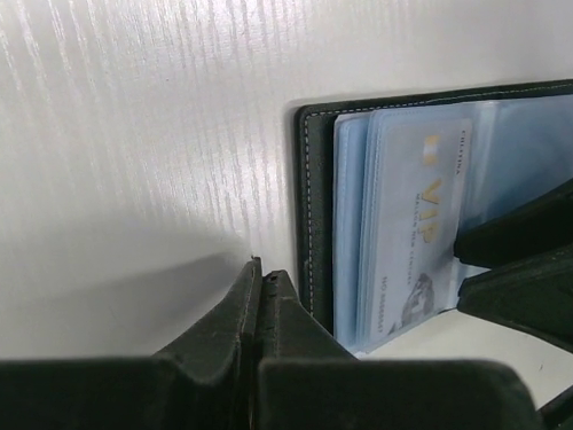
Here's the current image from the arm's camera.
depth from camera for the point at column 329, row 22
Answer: About 15.0 cm
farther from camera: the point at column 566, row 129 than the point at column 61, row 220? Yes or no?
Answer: Yes
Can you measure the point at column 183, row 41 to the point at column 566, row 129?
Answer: About 18.0 cm
